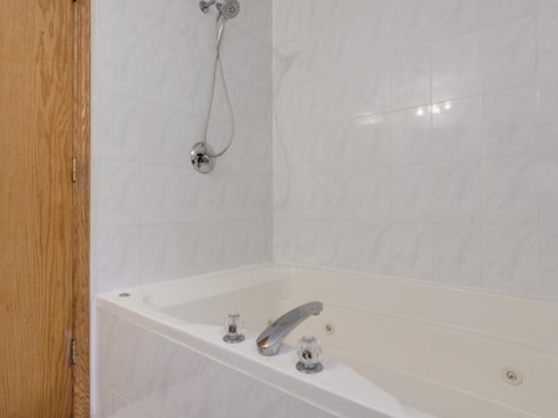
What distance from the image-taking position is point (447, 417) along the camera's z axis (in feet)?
3.81

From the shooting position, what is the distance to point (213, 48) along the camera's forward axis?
1.64 m

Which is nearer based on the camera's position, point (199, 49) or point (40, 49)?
point (40, 49)

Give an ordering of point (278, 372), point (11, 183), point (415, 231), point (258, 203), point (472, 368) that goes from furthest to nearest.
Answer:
point (258, 203) > point (415, 231) > point (472, 368) > point (11, 183) > point (278, 372)

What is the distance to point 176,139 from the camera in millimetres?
1468

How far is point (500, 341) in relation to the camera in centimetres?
124

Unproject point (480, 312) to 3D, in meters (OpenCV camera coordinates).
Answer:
(0.75, 0.39, 1.30)

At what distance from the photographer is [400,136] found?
5.06ft

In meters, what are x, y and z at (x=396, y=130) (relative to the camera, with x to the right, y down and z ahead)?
(0.52, -0.35, 1.55)

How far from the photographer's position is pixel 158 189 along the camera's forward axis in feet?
4.60

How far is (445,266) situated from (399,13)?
1.14m

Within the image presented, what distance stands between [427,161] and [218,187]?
37.7 inches

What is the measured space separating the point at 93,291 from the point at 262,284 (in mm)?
739

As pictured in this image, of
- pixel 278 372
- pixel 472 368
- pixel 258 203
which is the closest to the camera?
pixel 278 372

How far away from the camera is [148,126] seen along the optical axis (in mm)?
1360

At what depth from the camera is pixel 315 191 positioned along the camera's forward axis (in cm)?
182

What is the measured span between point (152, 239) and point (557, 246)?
1510mm

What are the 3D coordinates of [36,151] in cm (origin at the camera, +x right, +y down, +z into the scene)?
(-82, -19, 109)

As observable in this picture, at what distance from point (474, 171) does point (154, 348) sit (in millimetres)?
1328

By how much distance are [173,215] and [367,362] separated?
1.06 metres

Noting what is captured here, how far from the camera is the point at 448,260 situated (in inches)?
56.3
